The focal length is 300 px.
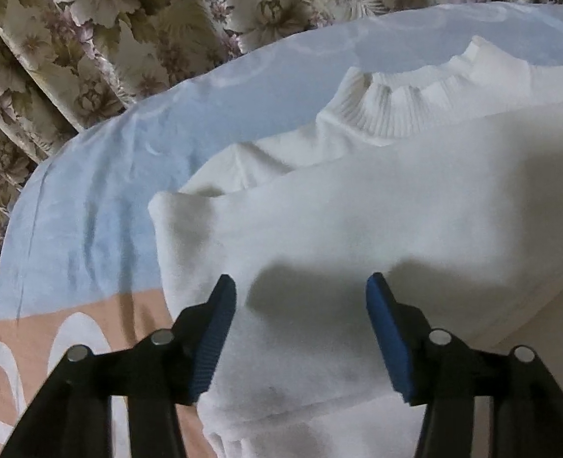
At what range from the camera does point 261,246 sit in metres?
0.15

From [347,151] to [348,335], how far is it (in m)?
0.11

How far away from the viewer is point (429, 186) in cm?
14.8

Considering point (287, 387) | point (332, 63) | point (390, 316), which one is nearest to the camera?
point (390, 316)

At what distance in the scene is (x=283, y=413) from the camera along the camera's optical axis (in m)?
0.11

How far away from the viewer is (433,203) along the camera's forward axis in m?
0.14

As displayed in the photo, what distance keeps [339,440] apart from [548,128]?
0.743 feet

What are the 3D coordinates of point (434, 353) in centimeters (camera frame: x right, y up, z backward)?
(4.1, -3.5, -7.0)

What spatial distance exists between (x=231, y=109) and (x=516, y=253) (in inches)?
9.35

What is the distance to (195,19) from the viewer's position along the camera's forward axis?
1.464 feet

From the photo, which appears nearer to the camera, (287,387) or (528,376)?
(528,376)

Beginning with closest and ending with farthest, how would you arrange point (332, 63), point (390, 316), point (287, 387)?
point (390, 316) < point (287, 387) < point (332, 63)

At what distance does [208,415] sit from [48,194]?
316 mm

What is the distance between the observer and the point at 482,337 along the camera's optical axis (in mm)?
107

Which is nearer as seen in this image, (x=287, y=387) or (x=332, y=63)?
(x=287, y=387)

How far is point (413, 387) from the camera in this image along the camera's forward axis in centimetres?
6.5

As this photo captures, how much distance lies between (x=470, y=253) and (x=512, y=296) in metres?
0.03

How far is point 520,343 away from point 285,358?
0.364ft

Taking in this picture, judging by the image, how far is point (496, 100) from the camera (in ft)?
0.55

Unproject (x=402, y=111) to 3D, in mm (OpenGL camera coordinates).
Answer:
(83, 79, -185)

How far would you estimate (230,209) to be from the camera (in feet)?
0.58

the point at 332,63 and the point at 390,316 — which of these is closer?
the point at 390,316

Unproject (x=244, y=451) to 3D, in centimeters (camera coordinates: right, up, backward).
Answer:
(-1.9, -10.5, -11.3)
